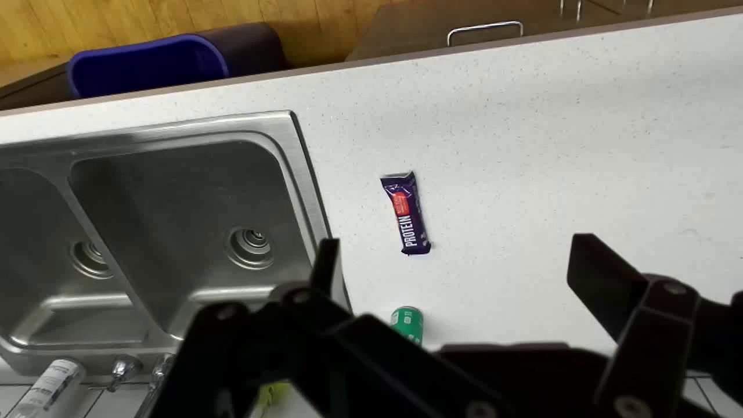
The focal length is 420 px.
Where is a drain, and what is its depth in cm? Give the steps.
Pixel: (248, 247)
Edges: (226, 249), (271, 249)
Apparent size = 271 - 226 = 45 px
Real size ≈ 9.1 cm
Distance = focal length · real size / apparent size = 420 · 9.1 / 45 = 84.9 cm
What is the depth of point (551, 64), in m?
0.50
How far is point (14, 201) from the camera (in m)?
0.84
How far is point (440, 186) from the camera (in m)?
0.61
